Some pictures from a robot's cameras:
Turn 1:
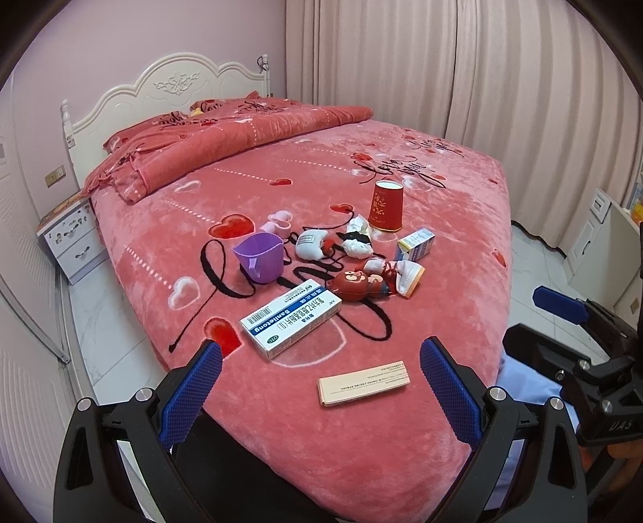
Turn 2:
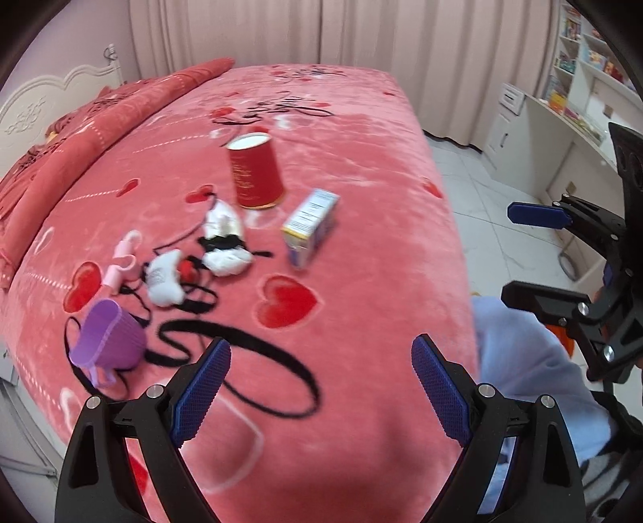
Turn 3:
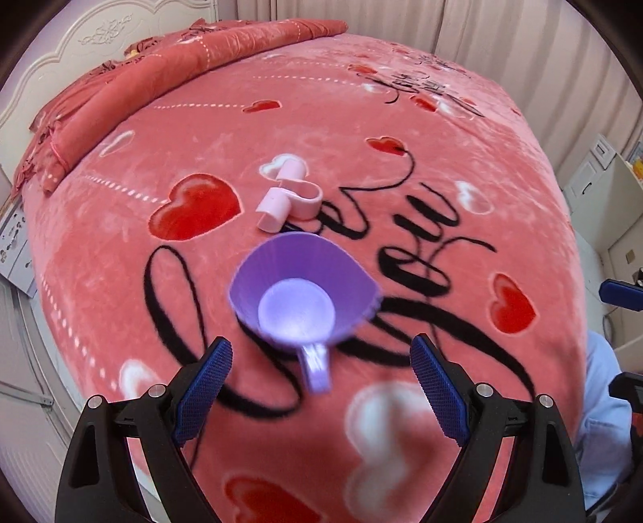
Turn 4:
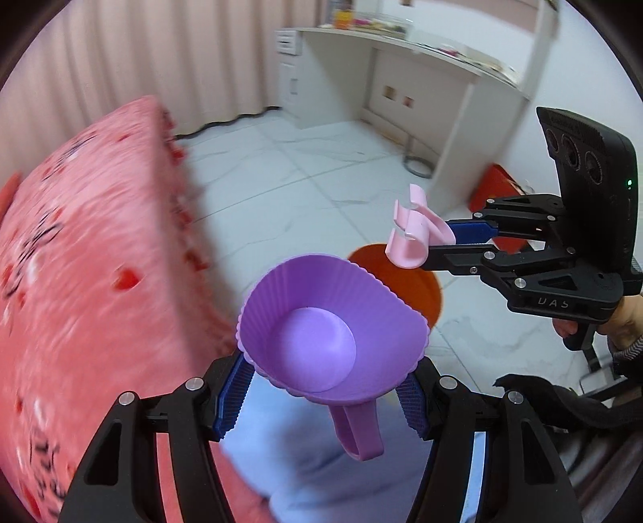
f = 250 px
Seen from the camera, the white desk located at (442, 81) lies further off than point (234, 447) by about 74.3 cm.
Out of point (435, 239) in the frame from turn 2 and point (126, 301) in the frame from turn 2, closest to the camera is point (126, 301) in the frame from turn 2.
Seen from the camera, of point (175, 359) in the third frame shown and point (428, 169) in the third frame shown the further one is point (428, 169) in the third frame shown.
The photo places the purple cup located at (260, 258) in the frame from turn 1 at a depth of 29.8 cm.
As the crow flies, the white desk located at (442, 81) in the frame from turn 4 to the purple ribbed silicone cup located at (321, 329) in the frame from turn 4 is 154.2 cm.
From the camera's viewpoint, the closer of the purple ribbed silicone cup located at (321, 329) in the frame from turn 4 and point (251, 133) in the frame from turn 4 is the purple ribbed silicone cup located at (321, 329) in the frame from turn 4.
